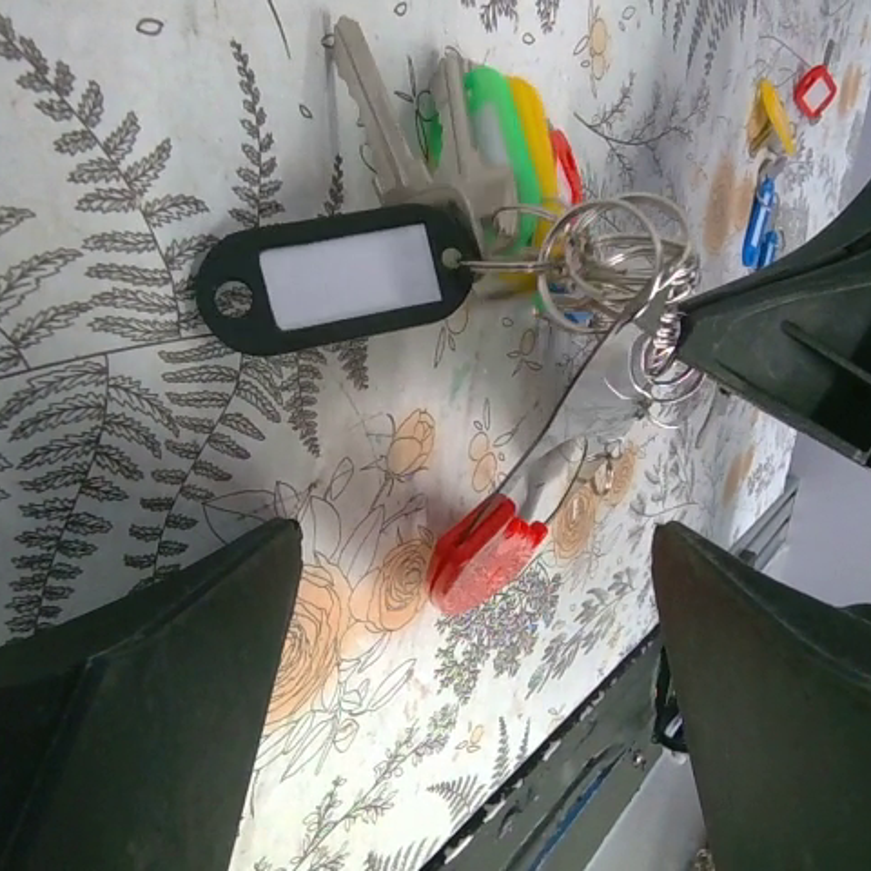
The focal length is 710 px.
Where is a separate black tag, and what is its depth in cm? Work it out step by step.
Location: (300, 285)
Edges: (328, 218), (348, 338)
Size in the image = √((348 − 328)² + (338 − 218)²) = 122 px
Physical size ≈ 2.2 cm
Depth = focal length × physical size / size in the image = 710 × 2.2 / 122 = 12.8 cm
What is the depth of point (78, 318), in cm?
10.4
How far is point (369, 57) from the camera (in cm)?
13.9
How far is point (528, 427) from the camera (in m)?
0.229
